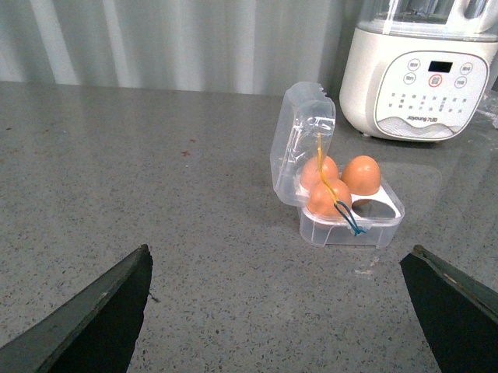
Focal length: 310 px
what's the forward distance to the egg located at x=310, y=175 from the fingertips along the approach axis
184 mm
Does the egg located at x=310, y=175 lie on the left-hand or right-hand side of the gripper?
right
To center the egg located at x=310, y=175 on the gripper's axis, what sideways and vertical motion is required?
49 mm to the right, then 64 mm down
